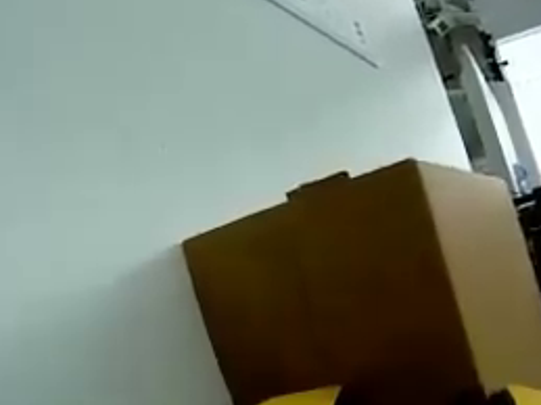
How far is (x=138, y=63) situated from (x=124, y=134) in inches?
1.14

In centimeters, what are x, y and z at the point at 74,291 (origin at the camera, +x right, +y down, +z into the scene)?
(-5.7, 2.4, 11.3)

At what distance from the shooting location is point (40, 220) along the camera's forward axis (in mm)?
111

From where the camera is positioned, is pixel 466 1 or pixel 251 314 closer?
pixel 251 314

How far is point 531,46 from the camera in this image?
398.5cm

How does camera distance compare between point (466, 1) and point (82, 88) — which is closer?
point (82, 88)

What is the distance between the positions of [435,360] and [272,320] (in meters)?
0.046

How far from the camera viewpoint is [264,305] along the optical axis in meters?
0.121

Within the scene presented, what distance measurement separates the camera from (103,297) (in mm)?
120

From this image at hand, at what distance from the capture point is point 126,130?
0.144 m

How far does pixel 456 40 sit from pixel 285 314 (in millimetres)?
4825

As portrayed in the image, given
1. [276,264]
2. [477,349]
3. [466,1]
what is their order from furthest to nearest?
[466,1] → [276,264] → [477,349]

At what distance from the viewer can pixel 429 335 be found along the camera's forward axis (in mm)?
96

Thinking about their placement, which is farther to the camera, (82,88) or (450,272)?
(82,88)

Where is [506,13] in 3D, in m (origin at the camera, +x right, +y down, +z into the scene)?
(2.528, -2.195, 4.072)

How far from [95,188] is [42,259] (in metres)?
0.030

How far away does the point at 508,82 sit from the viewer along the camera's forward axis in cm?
414.2

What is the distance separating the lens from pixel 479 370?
0.090 metres

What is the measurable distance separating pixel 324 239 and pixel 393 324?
0.091ft

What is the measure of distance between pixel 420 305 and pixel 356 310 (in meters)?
0.017

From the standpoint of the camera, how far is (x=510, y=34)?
13.368ft

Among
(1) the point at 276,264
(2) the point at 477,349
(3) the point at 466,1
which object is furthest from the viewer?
(3) the point at 466,1

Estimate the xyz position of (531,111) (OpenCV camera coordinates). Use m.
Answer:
(2.781, -1.021, 4.047)
